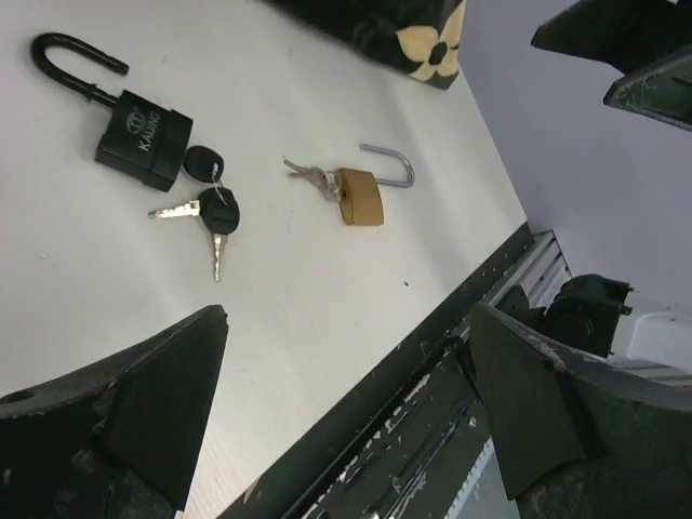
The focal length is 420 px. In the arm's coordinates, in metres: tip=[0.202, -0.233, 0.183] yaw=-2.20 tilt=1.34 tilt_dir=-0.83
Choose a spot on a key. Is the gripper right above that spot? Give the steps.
Key: at (202, 162)
Going straight down, the gripper lands at: (171, 366)
Error right in the image ≈ -0.008 m, after correcting for the viewing angle (in raw pixels, the point is right of the landing spot)
Error up in the image ≈ 0.139 m
Image right, in the arm's axes = (cos(yaw), sin(yaw)) = (cos(-2.20), sin(-2.20)) = (-0.589, -0.808)
Image up, in the arm's axes = (-sin(yaw), cos(yaw)) = (0.808, -0.589)
Move = error right × image right + error up × image up = -0.008 × (-0.589, -0.808) + 0.139 × (0.808, -0.589) = (0.117, -0.075) m
New position = tip + move = (0.202, -0.233) + (0.117, -0.075) = (0.319, -0.308) m
Distance to move = √(0.117² + (-0.075)²) = 0.139 m
Lined up (within 0.02 m)? 0.139 ≥ 0.02, so no
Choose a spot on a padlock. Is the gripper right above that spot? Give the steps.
Padlock: at (145, 140)
Going straight down, the gripper lands at: (171, 366)
Error right in the image ≈ -0.048 m
Error up in the image ≈ 0.134 m
Image right, in the arm's axes = (cos(yaw), sin(yaw)) = (cos(-2.20), sin(-2.20)) = (-0.589, -0.808)
Image up, in the arm's axes = (-sin(yaw), cos(yaw)) = (0.808, -0.589)
Move = error right × image right + error up × image up = -0.048 × (-0.589, -0.808) + 0.134 × (0.808, -0.589) = (0.137, -0.040) m
New position = tip + move = (0.202, -0.233) + (0.137, -0.040) = (0.339, -0.273) m
Distance to move = √(0.137² + (-0.040)²) = 0.143 m
Lined up (within 0.02 m)? 0.143 ≥ 0.02, so no
